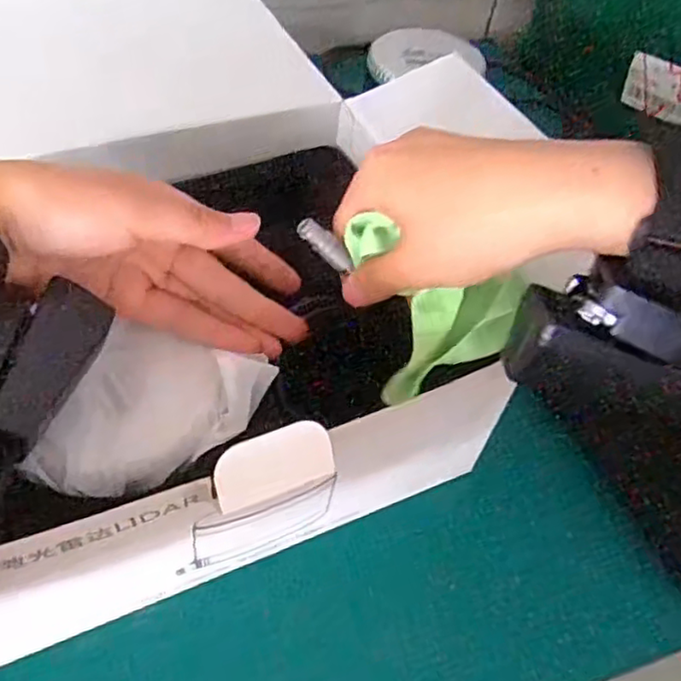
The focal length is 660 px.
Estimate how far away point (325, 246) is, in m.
0.297
